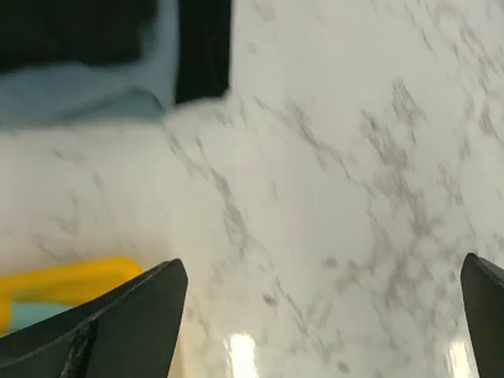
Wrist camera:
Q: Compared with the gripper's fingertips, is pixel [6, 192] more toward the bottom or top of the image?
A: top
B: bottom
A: A
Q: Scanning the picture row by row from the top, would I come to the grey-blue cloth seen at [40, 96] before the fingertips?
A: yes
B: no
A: A
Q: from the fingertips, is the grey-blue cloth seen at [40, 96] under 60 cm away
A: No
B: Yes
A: B
